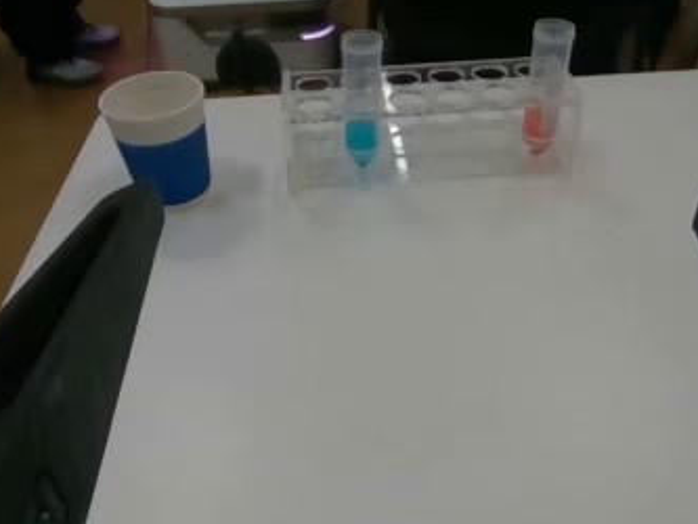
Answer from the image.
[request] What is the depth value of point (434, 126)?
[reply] around 22.5 inches
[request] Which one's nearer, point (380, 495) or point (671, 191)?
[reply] point (380, 495)
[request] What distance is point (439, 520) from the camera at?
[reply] around 13.5 inches
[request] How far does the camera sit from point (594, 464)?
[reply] around 14.2 inches
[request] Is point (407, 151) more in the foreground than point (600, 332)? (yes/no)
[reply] no
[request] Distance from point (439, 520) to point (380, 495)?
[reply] around 1.3 inches
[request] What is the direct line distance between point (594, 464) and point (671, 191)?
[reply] around 10.6 inches
